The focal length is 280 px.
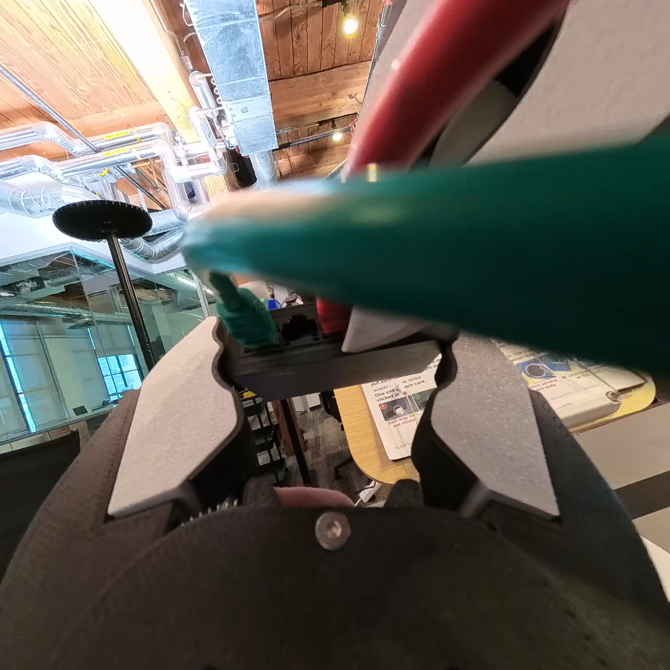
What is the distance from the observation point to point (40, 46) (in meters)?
1.942

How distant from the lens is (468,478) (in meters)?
0.061

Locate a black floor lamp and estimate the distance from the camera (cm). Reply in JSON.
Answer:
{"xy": [102, 220], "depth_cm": 141.6}

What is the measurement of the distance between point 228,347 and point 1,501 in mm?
1132

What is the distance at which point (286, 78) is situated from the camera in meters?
2.690

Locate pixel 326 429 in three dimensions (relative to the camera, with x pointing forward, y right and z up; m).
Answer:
(3.095, -0.094, -1.039)

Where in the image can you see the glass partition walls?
[54,326]

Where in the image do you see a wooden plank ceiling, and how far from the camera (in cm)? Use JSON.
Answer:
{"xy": [308, 43], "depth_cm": 242.9}

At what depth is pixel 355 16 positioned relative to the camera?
231.3cm

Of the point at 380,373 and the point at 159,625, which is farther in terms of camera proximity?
the point at 380,373

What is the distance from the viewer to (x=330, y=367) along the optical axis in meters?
0.103

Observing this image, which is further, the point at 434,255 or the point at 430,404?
the point at 430,404

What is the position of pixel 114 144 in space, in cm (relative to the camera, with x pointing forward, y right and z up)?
(237.2, -186.3, 160.9)

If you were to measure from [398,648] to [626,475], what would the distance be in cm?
57.2

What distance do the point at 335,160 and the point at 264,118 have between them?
2.199m

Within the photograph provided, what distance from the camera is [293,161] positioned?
3.866 m

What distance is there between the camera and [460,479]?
0.203ft

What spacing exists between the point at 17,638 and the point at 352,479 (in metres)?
2.135

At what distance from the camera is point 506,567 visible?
0.045m

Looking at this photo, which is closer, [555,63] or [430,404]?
[555,63]

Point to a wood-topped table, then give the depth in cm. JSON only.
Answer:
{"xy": [357, 431], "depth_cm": 31.8}
